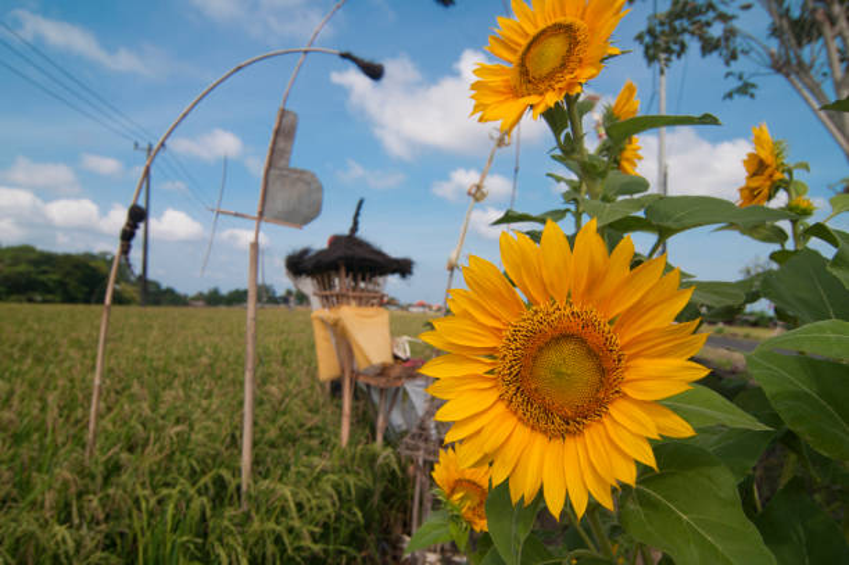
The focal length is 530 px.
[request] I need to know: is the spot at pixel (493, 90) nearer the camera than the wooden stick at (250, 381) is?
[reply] Yes
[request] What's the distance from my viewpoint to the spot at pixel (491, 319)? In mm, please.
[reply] About 980 mm
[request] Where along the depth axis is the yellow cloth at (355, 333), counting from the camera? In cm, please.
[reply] About 336.6 cm
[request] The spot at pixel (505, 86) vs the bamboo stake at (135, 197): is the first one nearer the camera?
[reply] Yes
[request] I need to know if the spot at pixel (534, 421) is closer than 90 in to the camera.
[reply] Yes
